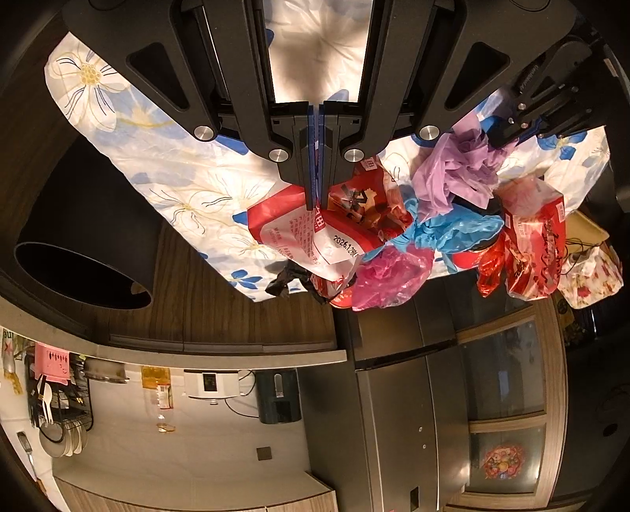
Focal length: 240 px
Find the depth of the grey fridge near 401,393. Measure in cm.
83.9 cm
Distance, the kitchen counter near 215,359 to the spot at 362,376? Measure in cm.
54.8 cm
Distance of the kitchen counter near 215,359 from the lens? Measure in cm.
71.9 cm
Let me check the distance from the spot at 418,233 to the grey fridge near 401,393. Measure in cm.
84.9 cm
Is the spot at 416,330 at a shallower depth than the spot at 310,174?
no
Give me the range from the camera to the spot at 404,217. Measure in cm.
14.7 cm
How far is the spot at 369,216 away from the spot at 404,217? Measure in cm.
2.8 cm
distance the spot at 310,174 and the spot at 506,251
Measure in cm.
32.5 cm
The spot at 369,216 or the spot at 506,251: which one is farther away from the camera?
the spot at 506,251
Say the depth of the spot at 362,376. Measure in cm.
84.4 cm
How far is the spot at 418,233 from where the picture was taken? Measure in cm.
25.8 cm
